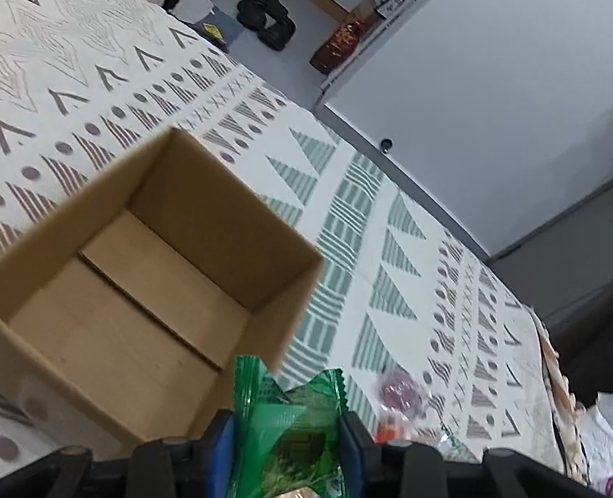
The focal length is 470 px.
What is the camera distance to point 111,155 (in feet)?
1.320

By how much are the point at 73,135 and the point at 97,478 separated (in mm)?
380

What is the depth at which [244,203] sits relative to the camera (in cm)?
34.0

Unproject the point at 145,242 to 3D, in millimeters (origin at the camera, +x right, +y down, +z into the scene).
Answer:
(-129, -7, 360)

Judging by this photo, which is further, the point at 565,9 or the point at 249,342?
the point at 565,9

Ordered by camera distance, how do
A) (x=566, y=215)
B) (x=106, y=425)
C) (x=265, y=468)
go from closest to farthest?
(x=265, y=468)
(x=106, y=425)
(x=566, y=215)

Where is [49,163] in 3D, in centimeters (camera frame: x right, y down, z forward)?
(-21.6, -7.9, 34.9)

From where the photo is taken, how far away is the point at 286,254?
35.3 centimetres

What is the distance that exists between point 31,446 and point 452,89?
1.544 meters

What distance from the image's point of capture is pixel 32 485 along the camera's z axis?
0.071 metres

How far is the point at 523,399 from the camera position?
0.592 m

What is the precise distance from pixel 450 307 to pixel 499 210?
4.027 feet

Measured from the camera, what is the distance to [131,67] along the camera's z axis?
0.500m

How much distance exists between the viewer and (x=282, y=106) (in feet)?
2.092

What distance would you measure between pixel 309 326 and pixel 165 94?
316 mm

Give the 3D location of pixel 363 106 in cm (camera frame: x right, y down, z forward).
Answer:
(20.4, -50.8, 159.8)

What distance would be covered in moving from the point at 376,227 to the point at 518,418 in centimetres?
32.7

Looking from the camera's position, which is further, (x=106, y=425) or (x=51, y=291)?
(x=51, y=291)

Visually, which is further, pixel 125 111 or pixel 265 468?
pixel 125 111

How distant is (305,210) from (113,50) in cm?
30.7

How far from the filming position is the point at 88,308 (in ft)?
0.981

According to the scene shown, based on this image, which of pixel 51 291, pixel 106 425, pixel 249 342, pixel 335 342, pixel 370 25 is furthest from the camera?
pixel 370 25

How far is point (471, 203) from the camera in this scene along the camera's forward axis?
1702 millimetres
